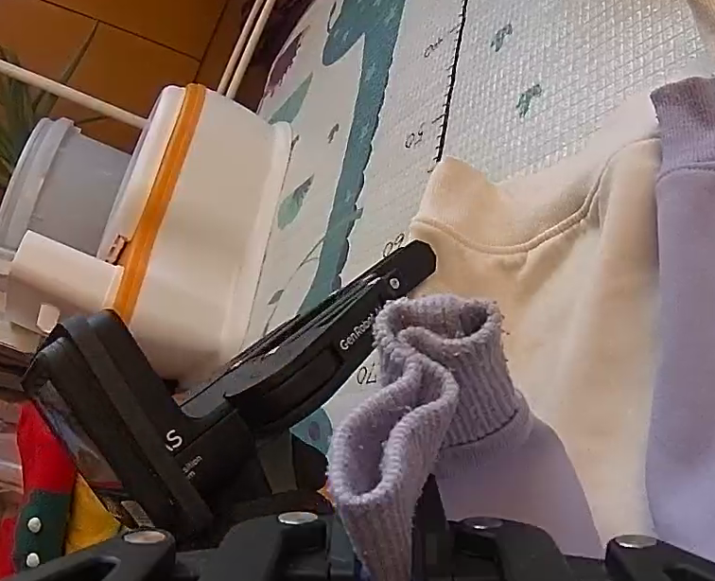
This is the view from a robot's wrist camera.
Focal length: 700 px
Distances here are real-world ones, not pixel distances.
The point at (686, 131) and the point at (312, 45) are 89.9 centimeters apart.
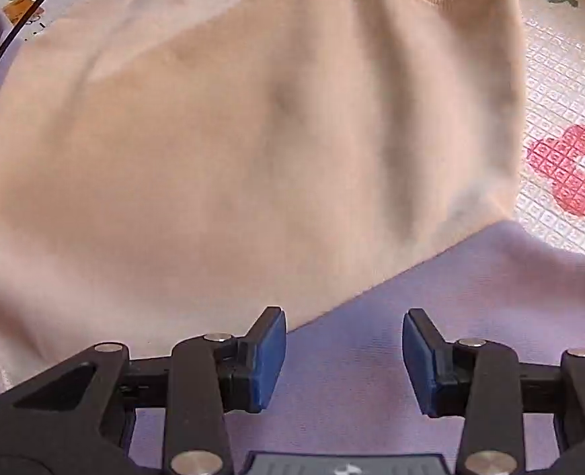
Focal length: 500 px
The point at (21, 34) and the point at (484, 138) are 40.6 centimeters apart.
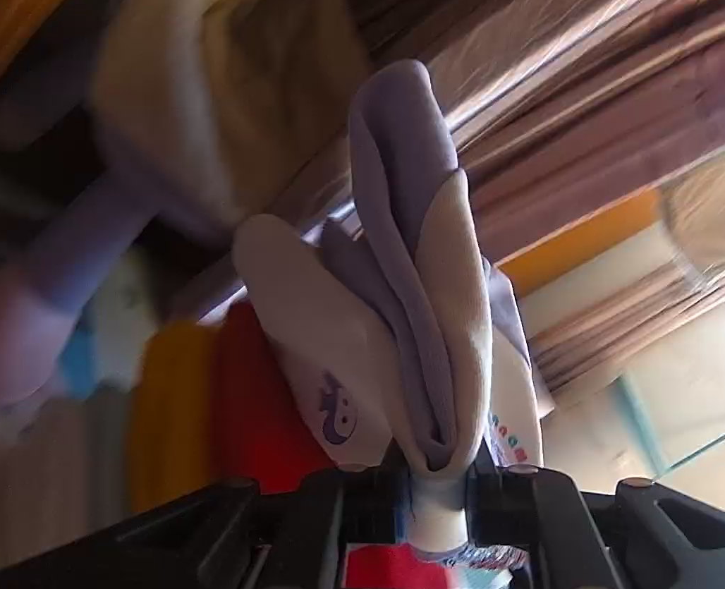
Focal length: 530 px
The point at (142, 159) and the point at (332, 209) are 12.8 centimeters apart.
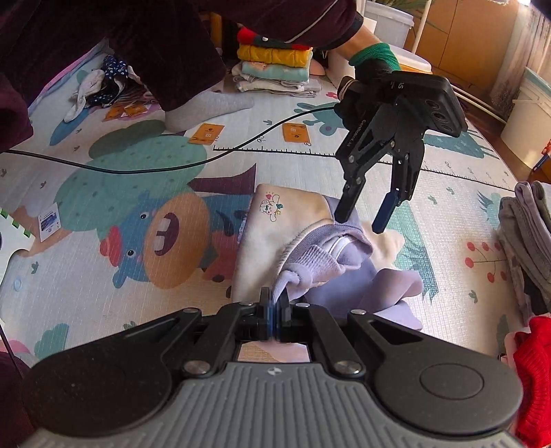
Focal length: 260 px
The point at (330, 107) and the point at (99, 241) are 67.0 centimeters apart.
